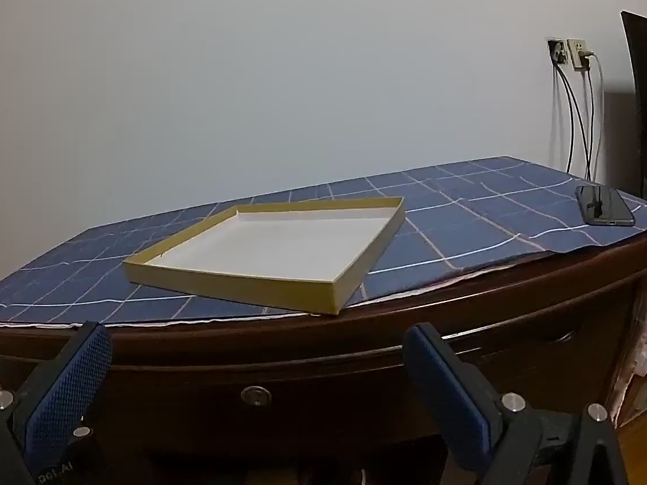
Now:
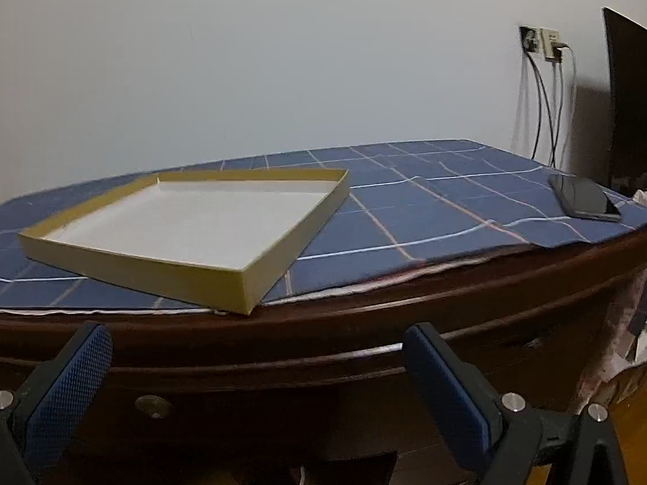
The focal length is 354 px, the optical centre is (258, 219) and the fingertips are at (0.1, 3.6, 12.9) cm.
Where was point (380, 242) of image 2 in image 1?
[430, 257]
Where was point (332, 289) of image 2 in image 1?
[396, 294]
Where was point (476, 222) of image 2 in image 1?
[507, 236]
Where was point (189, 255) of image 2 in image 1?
[285, 273]
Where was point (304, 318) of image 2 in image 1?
[377, 316]
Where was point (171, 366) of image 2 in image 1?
[276, 358]
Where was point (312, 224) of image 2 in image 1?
[379, 245]
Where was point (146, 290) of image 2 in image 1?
[251, 302]
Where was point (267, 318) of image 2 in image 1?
[350, 317]
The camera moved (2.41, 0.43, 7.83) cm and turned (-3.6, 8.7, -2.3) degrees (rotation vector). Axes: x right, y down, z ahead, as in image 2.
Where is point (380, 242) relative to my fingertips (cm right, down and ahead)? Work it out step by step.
Same point in image 1: (430, 257)
Lens distortion: too large to triangulate
Depth ~ 28.1 cm
Right of the camera ~ 10.1 cm
Down from the camera ~ 1.9 cm
From the fingertips = (right, down, depth) - fingertips = (10.1, 1.9, 28.1) - (0.1, 3.6, 12.9) = (10.0, -1.7, 15.2) cm
Between the fingers? no
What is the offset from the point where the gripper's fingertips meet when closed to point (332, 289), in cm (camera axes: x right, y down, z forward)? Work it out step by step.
Same point in image 1: (396, 294)
Lens distortion: too large to triangulate
Depth ~ 22.6 cm
Right of the camera ~ 4.9 cm
Down from the camera ~ 4.6 cm
From the fingertips = (right, down, depth) - fingertips = (4.9, 4.6, 22.6) - (0.1, 3.6, 12.9) = (4.8, 1.0, 9.7) cm
Between the fingers? no
